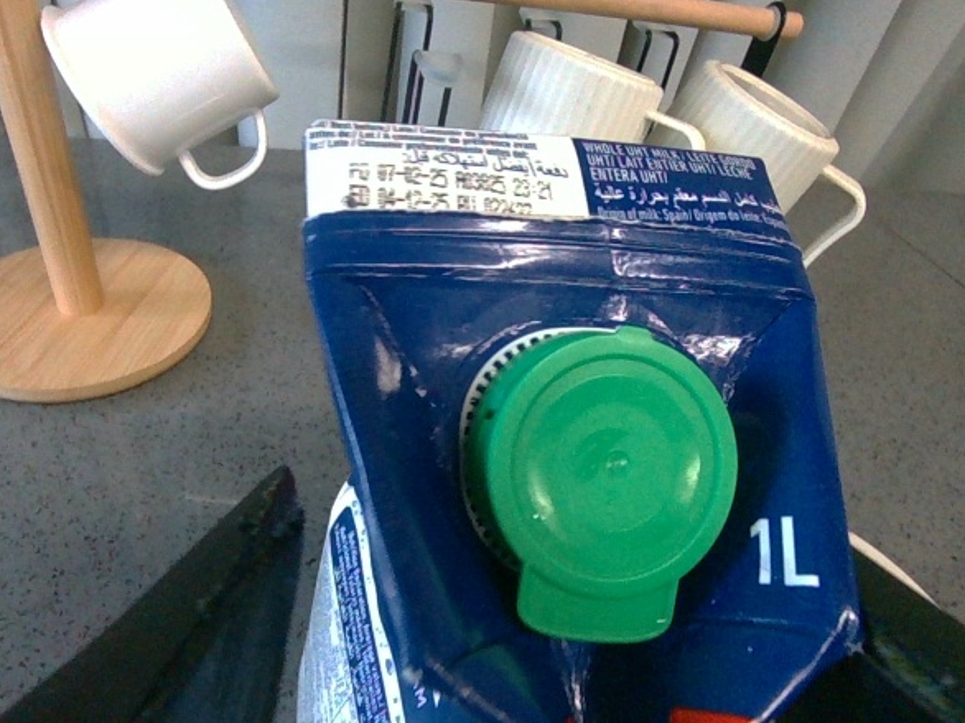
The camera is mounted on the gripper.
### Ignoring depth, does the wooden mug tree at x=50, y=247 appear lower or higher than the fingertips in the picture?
higher

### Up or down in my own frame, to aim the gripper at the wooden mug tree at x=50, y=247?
down

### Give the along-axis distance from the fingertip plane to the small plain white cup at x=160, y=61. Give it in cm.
18.9 cm

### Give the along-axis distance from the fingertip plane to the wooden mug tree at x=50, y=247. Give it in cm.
20.6 cm

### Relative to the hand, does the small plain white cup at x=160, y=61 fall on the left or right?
left

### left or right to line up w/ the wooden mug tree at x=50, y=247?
left

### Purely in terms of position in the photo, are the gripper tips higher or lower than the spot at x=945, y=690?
higher

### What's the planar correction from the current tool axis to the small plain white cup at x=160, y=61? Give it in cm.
left by 11.3 cm / up by 3.6 cm

